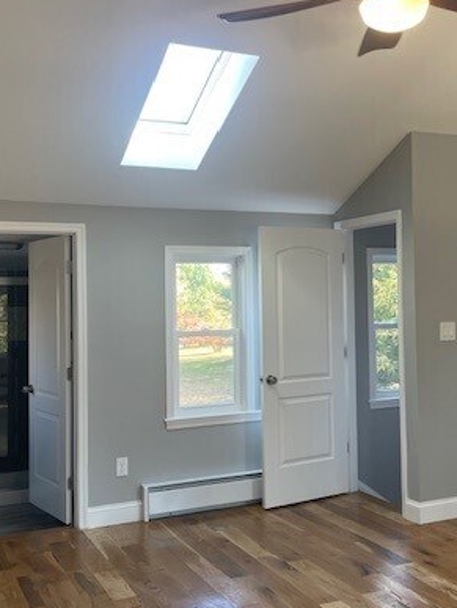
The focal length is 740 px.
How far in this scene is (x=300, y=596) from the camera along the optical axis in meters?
3.81

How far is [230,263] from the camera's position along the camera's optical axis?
5.75 meters

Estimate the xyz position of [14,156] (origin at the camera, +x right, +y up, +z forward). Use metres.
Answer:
(-1.28, 0.89, 4.56)

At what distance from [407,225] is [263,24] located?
5.85 feet

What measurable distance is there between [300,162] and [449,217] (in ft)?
3.60

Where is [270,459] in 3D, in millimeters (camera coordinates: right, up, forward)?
(310, -1124, 5398)

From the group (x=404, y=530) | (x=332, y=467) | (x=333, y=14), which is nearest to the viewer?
(x=333, y=14)

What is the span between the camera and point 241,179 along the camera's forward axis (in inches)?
205

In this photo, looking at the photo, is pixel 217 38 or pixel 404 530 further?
pixel 404 530

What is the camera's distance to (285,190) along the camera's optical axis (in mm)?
5437

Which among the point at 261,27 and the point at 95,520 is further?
the point at 95,520

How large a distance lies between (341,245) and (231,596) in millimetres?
2818

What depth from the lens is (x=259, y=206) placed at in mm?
5624

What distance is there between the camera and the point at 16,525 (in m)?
5.71

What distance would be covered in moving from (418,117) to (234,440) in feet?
8.80

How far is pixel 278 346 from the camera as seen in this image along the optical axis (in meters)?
5.45

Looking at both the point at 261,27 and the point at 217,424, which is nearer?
the point at 261,27

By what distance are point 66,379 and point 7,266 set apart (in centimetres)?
190

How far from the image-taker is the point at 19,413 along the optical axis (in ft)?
22.2

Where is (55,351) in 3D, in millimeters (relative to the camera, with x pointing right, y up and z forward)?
(-1214, -331, 5357)

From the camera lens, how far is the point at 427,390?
4.90 m

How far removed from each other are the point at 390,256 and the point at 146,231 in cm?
205

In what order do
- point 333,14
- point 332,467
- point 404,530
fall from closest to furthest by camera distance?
1. point 333,14
2. point 404,530
3. point 332,467
